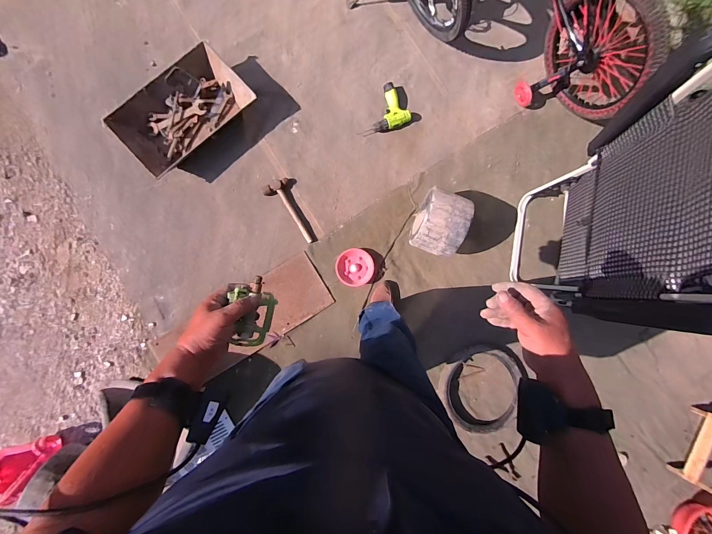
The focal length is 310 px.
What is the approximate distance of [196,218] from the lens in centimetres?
133.6

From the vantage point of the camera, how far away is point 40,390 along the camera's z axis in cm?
129.1

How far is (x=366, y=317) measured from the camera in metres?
1.266

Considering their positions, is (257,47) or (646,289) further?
(257,47)

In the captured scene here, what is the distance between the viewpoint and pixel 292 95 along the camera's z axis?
1.369m

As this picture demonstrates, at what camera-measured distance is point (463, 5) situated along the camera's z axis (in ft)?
3.572

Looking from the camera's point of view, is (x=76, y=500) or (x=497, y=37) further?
(x=497, y=37)

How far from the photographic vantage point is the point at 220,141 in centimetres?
135.4

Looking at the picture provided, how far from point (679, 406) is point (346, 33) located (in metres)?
2.203

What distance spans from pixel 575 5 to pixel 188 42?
1565 mm

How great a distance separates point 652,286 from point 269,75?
60.76 inches

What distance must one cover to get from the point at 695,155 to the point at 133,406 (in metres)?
1.124

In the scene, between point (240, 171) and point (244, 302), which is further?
point (240, 171)

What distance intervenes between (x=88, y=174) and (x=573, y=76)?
209.0 centimetres

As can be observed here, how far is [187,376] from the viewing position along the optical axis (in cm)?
41.2

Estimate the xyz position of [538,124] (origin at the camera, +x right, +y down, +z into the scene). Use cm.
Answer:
(83.8, -65.4, 140.3)

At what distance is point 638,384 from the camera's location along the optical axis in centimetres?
133.6

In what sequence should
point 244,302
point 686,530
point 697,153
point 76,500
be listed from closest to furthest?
point 76,500
point 244,302
point 697,153
point 686,530

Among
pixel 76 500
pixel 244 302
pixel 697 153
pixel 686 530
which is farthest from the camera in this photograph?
pixel 686 530

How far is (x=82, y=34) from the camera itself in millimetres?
1289

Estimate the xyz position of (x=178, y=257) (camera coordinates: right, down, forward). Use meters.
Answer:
(-0.768, -0.041, 1.321)

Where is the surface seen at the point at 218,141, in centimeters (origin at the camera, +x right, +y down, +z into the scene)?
(-60.9, -55.2, 135.2)

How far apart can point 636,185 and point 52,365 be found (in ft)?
7.220
